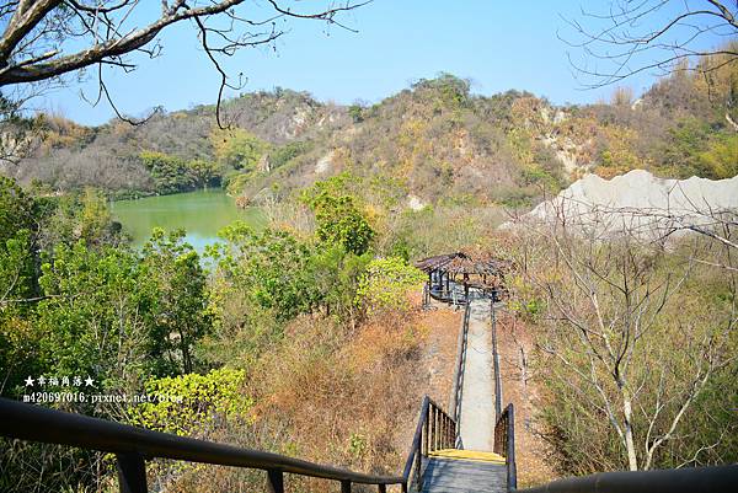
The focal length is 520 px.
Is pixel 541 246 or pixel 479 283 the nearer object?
pixel 541 246

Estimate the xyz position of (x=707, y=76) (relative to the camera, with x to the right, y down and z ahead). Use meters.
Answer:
(1.83, -0.92, 2.80)

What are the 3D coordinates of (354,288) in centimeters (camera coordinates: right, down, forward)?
(-41, 120, 1486)

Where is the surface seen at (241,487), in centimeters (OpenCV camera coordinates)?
(-129, 245, 525)

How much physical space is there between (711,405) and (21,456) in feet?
27.4

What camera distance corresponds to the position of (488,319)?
16.1 m

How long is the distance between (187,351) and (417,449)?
828 centimetres

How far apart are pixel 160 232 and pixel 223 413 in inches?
214

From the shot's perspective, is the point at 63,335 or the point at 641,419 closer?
the point at 641,419

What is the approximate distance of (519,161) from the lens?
46.2 m

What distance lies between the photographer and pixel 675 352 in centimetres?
699

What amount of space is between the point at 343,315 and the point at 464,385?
4408mm

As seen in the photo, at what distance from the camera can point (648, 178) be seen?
28609 mm

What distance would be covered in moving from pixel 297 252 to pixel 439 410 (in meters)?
9.66

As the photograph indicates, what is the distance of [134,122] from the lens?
9.73ft

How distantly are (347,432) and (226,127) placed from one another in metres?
7.33

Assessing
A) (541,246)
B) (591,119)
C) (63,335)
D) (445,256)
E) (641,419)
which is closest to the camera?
(641,419)

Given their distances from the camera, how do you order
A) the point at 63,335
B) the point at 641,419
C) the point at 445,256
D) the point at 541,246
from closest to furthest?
the point at 641,419, the point at 63,335, the point at 541,246, the point at 445,256

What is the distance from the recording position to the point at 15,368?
8523 mm

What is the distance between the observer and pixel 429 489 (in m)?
5.34

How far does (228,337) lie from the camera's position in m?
14.2

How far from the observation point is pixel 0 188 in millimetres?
15719

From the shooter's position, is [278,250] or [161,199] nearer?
[278,250]
